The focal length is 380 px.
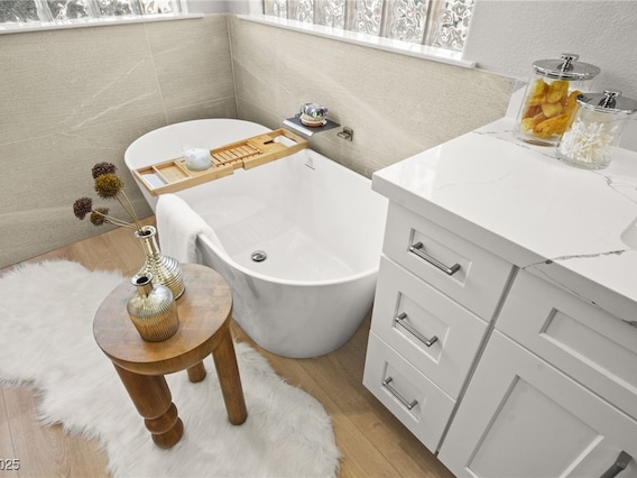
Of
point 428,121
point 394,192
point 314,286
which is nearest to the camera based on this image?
point 394,192

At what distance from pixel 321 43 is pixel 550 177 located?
121cm

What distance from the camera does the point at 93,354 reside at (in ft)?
5.18

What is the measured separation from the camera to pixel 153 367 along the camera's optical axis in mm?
938

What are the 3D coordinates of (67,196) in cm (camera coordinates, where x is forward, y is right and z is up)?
(207, -136, 23)

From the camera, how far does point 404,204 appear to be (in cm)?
84

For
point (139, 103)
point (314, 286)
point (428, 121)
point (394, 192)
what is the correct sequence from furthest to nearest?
point (139, 103) → point (428, 121) → point (314, 286) → point (394, 192)

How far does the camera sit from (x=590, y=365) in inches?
26.6

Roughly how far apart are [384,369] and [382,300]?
0.28m

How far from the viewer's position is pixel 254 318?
57.7 inches

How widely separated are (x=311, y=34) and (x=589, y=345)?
161 centimetres

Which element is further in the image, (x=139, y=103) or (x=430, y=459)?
(x=139, y=103)

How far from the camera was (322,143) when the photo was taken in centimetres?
198

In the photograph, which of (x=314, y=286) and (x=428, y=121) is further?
(x=428, y=121)

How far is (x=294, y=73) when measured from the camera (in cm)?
192

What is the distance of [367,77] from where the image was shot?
1.59 meters

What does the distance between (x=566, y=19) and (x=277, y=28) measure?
1.30 metres

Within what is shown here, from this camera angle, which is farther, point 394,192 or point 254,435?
point 254,435

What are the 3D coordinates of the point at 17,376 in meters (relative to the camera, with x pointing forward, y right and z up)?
(1.50, -1.19, -0.54)

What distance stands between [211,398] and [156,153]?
1.40 m

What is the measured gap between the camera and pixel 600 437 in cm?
72

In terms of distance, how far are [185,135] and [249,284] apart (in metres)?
1.34

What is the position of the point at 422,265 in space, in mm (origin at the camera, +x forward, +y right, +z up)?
(887, 238, -61)
